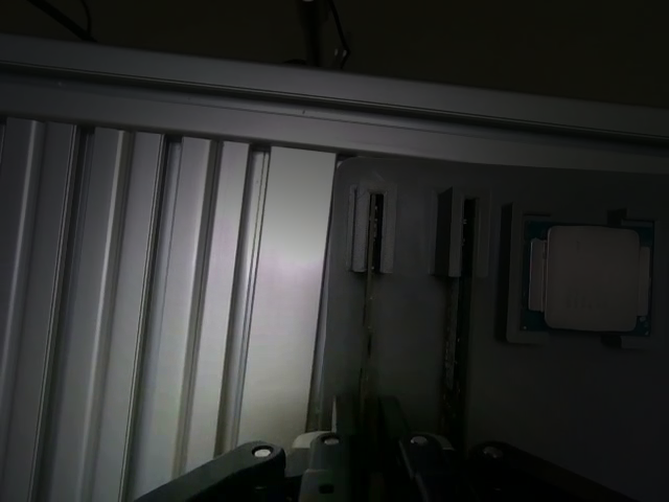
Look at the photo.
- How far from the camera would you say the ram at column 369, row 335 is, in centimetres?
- 17.6 centimeters
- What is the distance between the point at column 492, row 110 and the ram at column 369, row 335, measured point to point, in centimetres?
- 11.6 centimeters
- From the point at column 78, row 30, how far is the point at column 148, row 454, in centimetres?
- 35.7 centimeters
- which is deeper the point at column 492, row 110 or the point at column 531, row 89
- the point at column 531, row 89
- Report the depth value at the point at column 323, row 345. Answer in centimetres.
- 18.6 centimeters
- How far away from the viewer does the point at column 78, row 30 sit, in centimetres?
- 35.2 centimeters
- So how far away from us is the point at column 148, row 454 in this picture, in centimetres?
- 18.5 centimeters
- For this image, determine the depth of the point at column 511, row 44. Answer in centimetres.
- 104.7 centimeters
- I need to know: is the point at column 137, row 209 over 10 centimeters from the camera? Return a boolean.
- true
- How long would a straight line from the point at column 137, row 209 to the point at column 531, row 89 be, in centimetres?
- 111.8 centimeters
